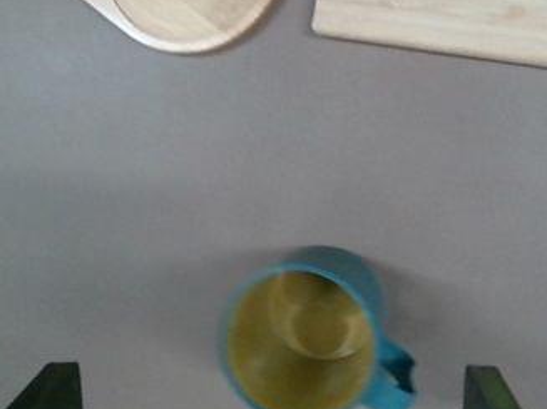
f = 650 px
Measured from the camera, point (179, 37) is 16.9 inches away.
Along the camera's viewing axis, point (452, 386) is 16.1 inches out.
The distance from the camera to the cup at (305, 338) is 15.9 inches.
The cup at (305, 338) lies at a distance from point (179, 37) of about 8.3 inches.
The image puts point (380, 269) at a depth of 16.4 inches.
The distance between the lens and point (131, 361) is 18.1 inches.
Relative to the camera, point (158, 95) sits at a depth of 17.5 inches.
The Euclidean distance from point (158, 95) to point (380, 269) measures 7.5 inches.
